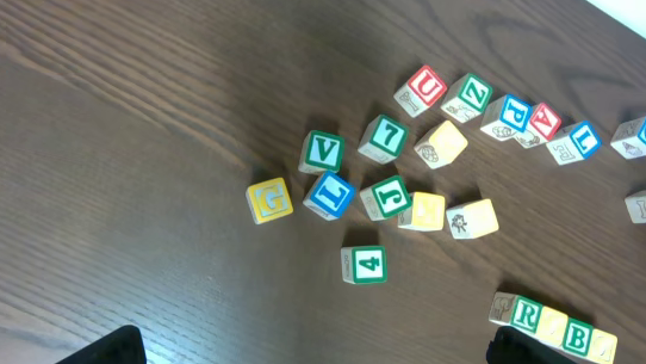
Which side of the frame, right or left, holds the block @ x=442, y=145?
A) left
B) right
B

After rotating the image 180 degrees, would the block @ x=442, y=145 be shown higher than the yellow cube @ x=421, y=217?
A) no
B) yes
A

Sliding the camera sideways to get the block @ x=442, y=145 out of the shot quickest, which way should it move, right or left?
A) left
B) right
A

